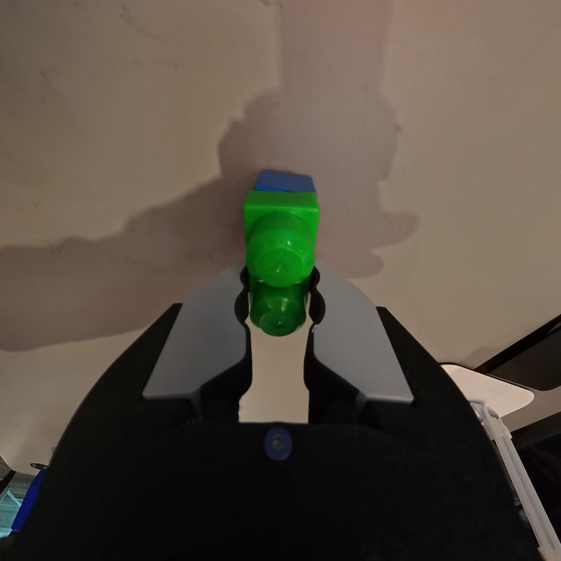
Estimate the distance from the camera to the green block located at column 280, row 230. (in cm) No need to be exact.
The distance between the lens and the green block located at column 280, row 230 is 8 centimeters.

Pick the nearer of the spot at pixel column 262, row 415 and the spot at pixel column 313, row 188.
Between the spot at pixel column 313, row 188 and the spot at pixel column 262, row 415, the nearer to the camera turns out to be the spot at pixel column 313, row 188.

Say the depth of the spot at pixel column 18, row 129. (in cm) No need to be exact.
From where the picture was taken, the spot at pixel column 18, row 129 is about 14 centimeters away.

